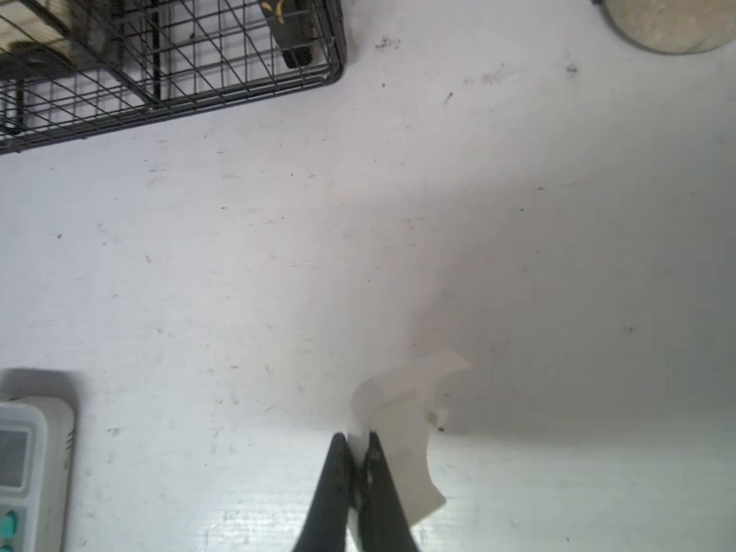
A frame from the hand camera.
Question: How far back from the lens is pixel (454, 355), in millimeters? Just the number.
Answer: 133

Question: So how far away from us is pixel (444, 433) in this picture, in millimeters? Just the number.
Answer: 131

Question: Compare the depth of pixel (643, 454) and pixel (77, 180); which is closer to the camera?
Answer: pixel (643, 454)

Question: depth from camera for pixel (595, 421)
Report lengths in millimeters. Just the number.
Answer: 126

